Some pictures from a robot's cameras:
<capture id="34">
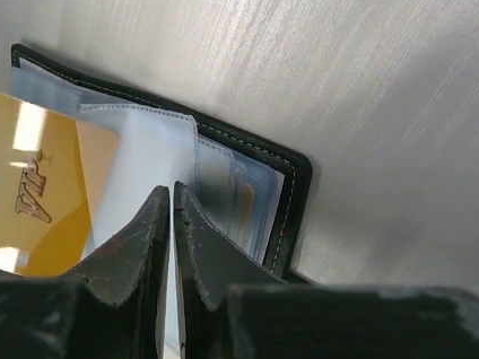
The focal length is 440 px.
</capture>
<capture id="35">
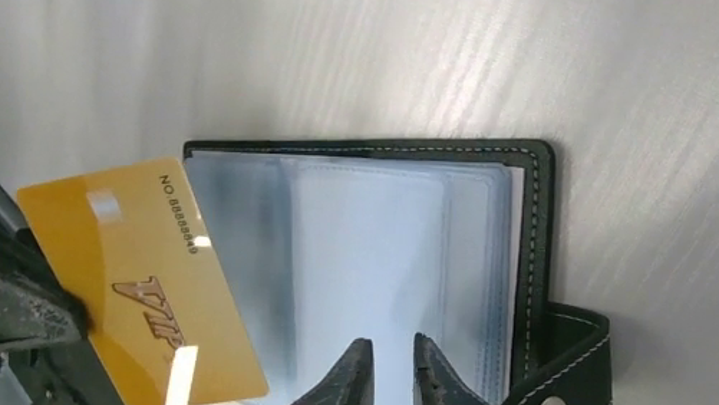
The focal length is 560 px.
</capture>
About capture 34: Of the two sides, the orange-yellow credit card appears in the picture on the left.
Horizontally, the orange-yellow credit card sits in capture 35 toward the left.
